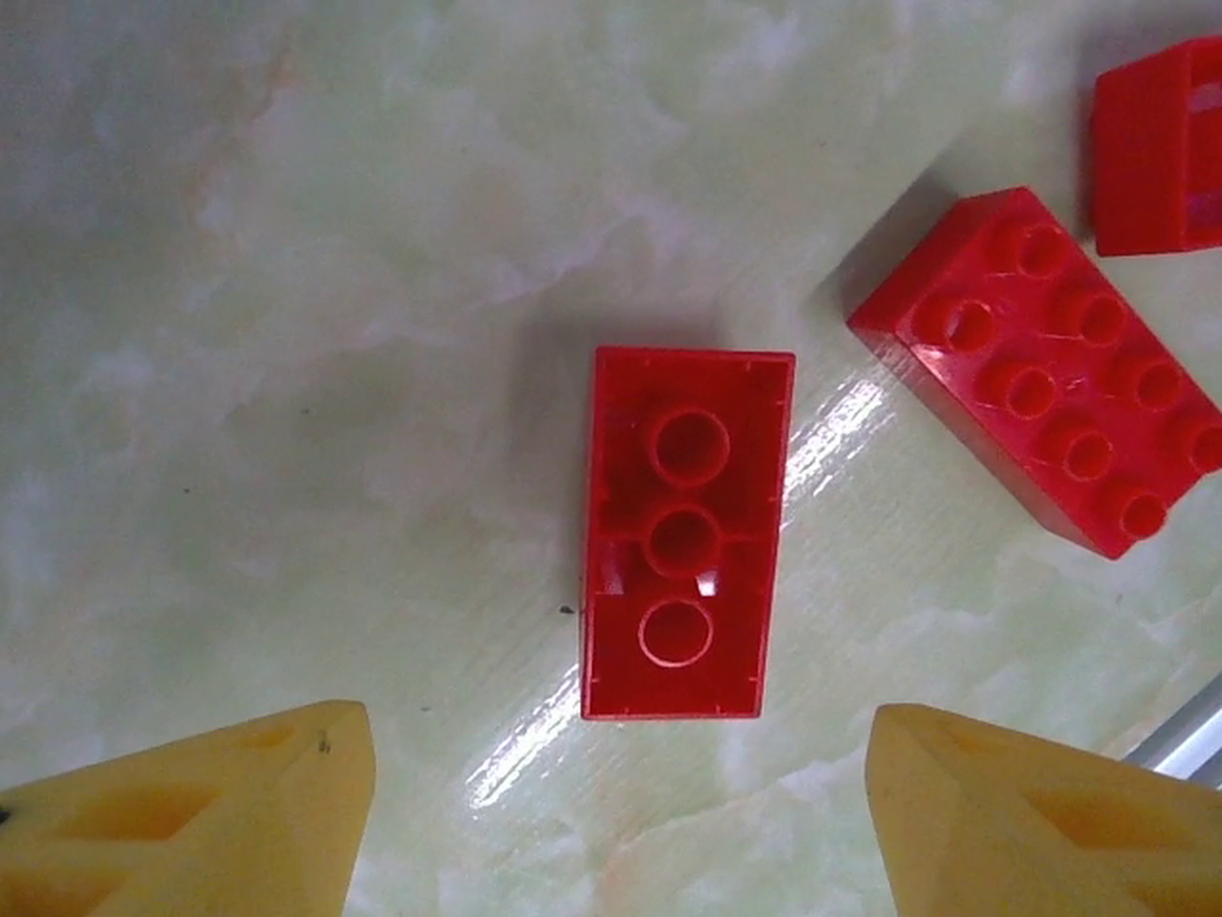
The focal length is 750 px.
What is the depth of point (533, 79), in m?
0.127
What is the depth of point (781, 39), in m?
0.130
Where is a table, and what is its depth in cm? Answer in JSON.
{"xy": [289, 287], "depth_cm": 13.1}
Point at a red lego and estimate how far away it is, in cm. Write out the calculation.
Position in the image: (686, 558)
Edges: (678, 717), (692, 350)
Size in the image = sqrt((692 - 678)**2 + (717 - 350)**2) = 367 px
True size ~ 6.3 cm
Depth = focal length * true size / size in the image = 750 * 6.3 / 367 = 12.9 cm
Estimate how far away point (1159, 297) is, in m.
0.146
